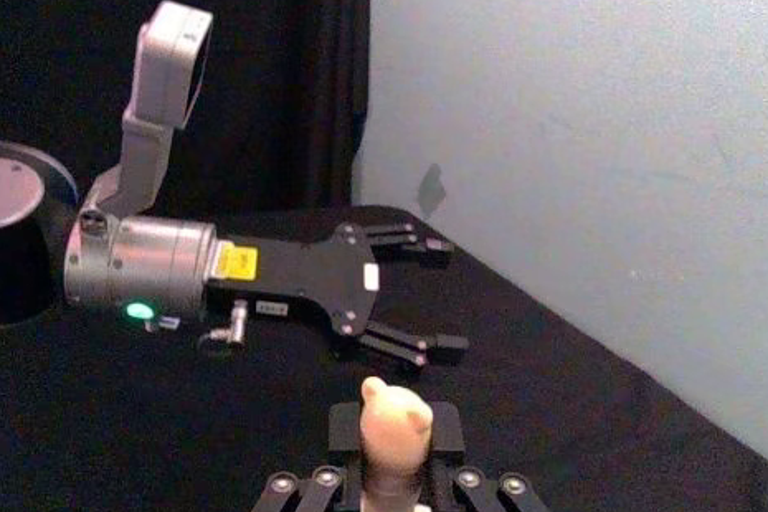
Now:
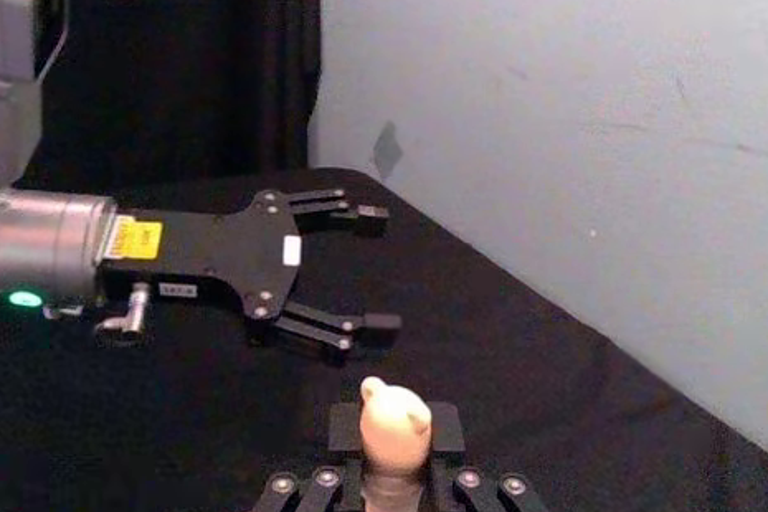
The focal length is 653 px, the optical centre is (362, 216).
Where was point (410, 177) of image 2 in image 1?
[453, 217]
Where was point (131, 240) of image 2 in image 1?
[232, 262]
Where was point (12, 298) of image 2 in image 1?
[129, 309]
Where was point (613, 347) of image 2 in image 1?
[651, 381]
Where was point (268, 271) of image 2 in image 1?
[351, 294]
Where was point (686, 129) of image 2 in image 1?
[722, 179]
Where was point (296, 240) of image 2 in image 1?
[374, 268]
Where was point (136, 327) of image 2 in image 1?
[238, 339]
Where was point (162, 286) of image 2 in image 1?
[259, 304]
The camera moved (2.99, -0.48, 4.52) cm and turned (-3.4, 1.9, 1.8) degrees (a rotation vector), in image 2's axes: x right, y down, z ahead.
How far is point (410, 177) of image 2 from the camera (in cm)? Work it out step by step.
In image 1: (453, 217)
Lens distortion: small
Corrected for the turn = (453, 217) rotated by (3.4, -1.9, -1.8) degrees = (431, 176)
Shift in x = 431 - 410 = 21 px
Pixels from centre = 431 - 362 = 69 px
Depth = (focal length × move right - pixels from centre × move ahead) / shift = (653 × 2.99 - 69 × 4.52) / 21 = (1952.47 - 311.88) / 21 = 1640.59 / 21 = 78.1 cm
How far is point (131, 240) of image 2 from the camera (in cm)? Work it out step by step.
In image 1: (232, 262)
Lens distortion: small
Corrected for the turn = (232, 262) rotated by (3.4, -1.9, -1.8) degrees = (211, 228)
Shift in x = 211 - 131 = 80 px
Pixels from centre = 211 - 362 = -151 px
Depth = (focal length × move right - pixels from centre × move ahead) / shift = (653 × 2.99 - (-151) × 4.52) / 80 = (1952.47 - (-682.52)) / 80 = 2634.99 / 80 = 32.9 cm
